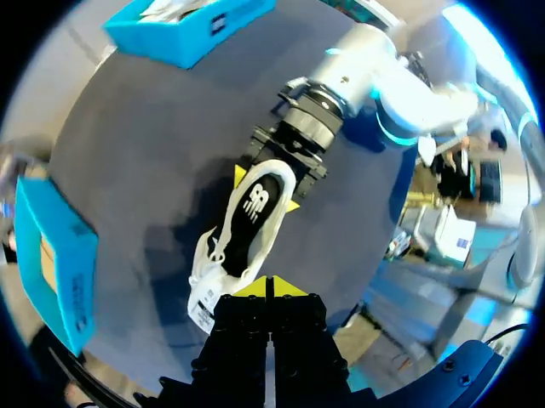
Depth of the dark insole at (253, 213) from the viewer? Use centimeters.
28.8 centimetres from the camera.
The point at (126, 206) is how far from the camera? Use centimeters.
Its depth is about 26.9 centimetres.
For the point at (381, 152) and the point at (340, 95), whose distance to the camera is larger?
The point at (381, 152) is further.
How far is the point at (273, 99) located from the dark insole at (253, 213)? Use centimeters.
It's about 23.6 centimetres.
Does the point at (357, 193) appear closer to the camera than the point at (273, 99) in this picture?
nope
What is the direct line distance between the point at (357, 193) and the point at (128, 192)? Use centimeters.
approx 48.2 centimetres
